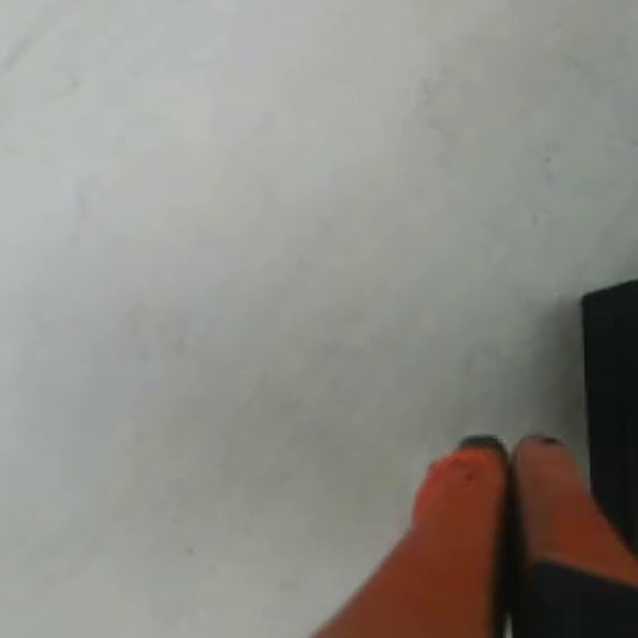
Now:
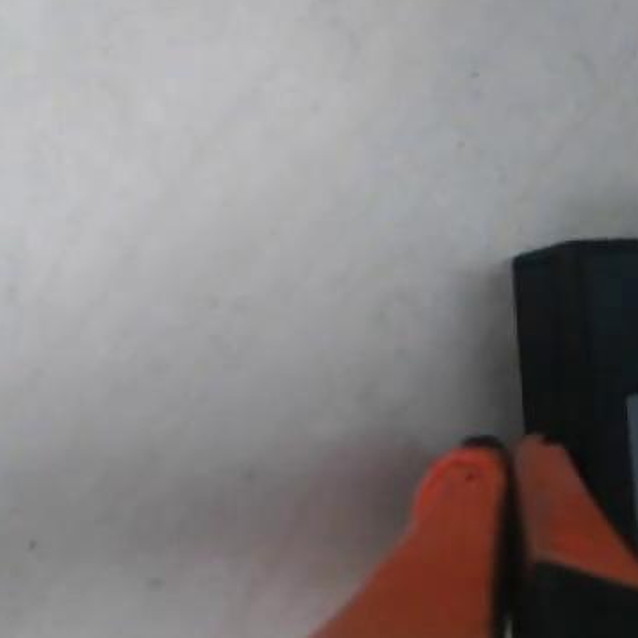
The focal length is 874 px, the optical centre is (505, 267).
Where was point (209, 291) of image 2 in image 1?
[335, 336]
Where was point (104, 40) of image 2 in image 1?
[259, 141]
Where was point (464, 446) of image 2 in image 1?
on the gripper
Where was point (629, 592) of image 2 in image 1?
on the gripper
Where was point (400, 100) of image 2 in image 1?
[486, 182]
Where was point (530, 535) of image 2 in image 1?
on the gripper
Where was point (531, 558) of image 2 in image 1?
on the gripper
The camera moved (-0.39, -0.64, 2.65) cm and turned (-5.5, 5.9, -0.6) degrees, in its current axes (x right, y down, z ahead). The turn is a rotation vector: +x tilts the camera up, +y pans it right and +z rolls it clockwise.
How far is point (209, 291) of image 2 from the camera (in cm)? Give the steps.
Same point in image 1: (335, 336)
Lens distortion: small
Corrected for the turn = (335, 336) rotated by (5.5, -5.9, 0.6) degrees = (240, 250)
Shift in y = 250 - 291 = -41 px
Pixels from centre = 250 - 267 = -17 px
Depth = (focal length * move down - pixels from centre * move ahead) / shift = (874 * (-0.64) - (-17) * 2.65) / (-41) = (-559.36 - (-45.05)) / (-41) = -514.31 / (-41) = 12.5 cm
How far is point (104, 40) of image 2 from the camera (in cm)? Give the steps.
Same point in image 1: (259, 141)
Lens distortion: small
Corrected for the turn = (259, 141) rotated by (5.5, -5.9, 0.6) degrees = (155, 44)
Shift in x = 155 - 104 = 51 px
Pixels from centre = 155 - 505 = -350 px
Depth = (focal length * move right - pixels from centre * move ahead) / shift = (874 * (-0.39) - (-350) * 2.65) / 51 = (-340.86 - (-927.5)) / 51 = 586.64 / 51 = 11.5 cm
